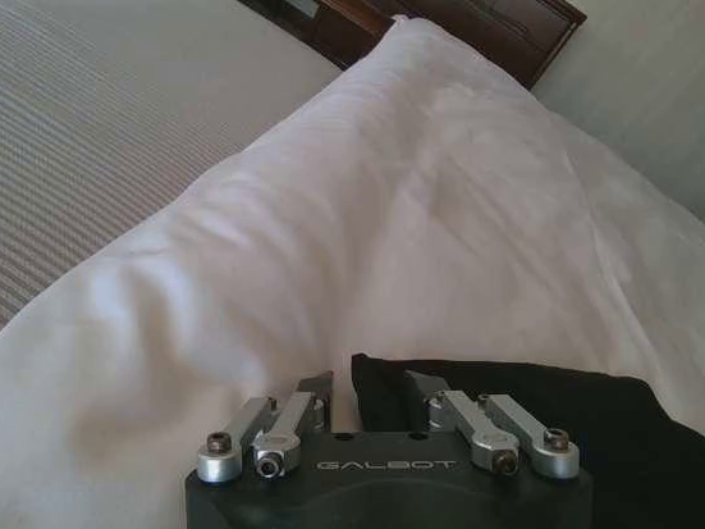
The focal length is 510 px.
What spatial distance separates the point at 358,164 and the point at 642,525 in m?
0.27

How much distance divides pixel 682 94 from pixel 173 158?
3.18 meters

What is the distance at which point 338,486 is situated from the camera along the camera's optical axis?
0.11 metres

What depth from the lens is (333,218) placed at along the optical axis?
29.6 centimetres

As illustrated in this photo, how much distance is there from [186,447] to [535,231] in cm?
39.9

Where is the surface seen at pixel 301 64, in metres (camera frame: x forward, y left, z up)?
(1.085, 0.109, 0.428)

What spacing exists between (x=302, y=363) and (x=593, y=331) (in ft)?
0.80

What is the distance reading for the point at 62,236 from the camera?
0.41 m

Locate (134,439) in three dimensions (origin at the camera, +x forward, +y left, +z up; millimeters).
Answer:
(144, 63, -51)

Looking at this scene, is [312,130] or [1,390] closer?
[1,390]

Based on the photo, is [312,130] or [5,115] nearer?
[312,130]

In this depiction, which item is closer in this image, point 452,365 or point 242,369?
point 242,369

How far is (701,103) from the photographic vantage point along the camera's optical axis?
285.5 centimetres

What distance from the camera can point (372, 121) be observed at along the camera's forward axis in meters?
0.47

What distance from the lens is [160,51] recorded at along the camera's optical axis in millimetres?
758

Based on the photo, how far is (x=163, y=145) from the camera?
58.1 centimetres

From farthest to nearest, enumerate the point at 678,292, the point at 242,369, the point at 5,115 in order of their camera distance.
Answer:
the point at 678,292 > the point at 5,115 > the point at 242,369

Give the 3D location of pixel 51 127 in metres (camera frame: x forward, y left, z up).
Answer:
(0.500, 0.301, 0.137)

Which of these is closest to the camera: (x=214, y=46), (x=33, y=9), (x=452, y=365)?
(x=452, y=365)

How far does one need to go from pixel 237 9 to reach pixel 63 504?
1226mm

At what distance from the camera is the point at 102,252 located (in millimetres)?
260

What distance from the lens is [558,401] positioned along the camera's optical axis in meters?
0.26

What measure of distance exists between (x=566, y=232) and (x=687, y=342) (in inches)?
5.70
